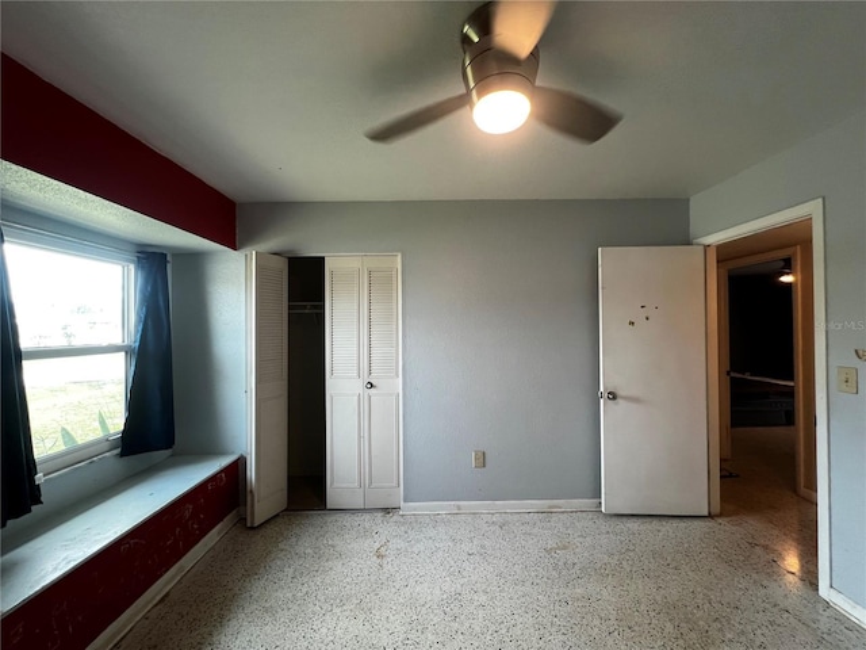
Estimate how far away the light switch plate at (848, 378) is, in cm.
164.6
